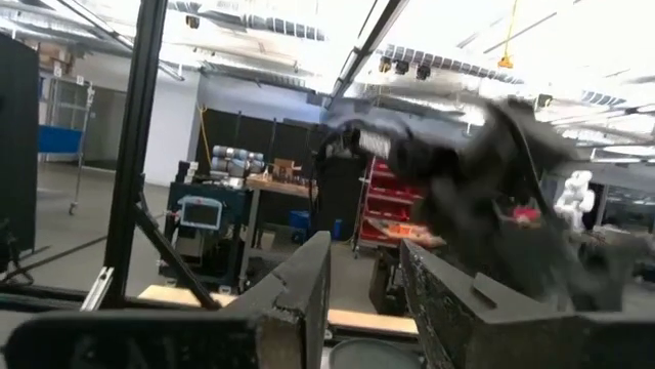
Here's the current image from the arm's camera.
Along the viewing direction, how far away is the point at (483, 263)? (Unit: inches) A rough figure will do. Say it as you would aloud.
eleven inches

Compare the point at (437, 157) with the point at (262, 191): which one is closer to the camera?
the point at (437, 157)

what depth is the point at (138, 150) at
(Unit: inches) A rough figure will do. Say it as you would aloud.
twenty-four inches

Which is nearer to us in this shot, the point at (445, 271) or the point at (479, 238)?
the point at (445, 271)

Roughly how far is the point at (203, 174) from the point at (138, 150) in the actual scene? (Unit: inches) A rough figure will do. Say it as you would aloud.
eighty-seven inches

Could you check if the point at (203, 174) is closer to the camera than 50 inches? Write 1 for yes and 0 for no.
0

How far apart are the point at (445, 271) and the point at (262, 191) in real space, point to point? (Unit: inches) A rough figure will do. Say it as you would aloud.
one hundred seven inches

